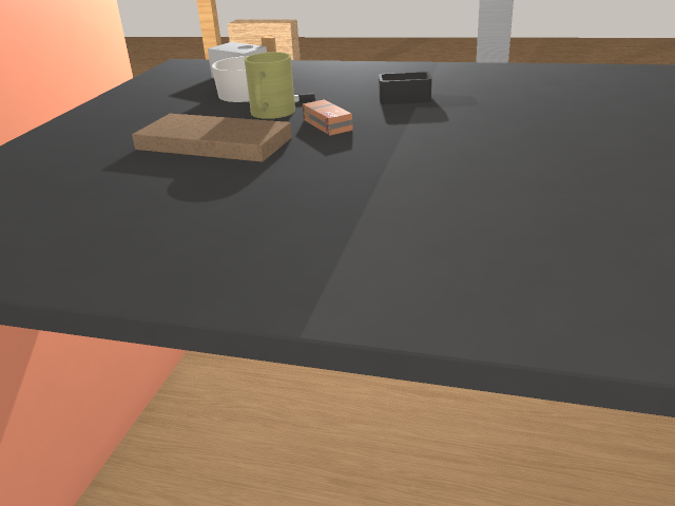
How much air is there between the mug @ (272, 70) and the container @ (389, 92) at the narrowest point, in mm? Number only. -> 140
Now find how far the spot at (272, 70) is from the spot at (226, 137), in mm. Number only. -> 166
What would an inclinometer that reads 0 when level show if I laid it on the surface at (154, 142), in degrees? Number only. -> 90
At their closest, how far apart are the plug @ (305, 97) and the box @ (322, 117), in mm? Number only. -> 80
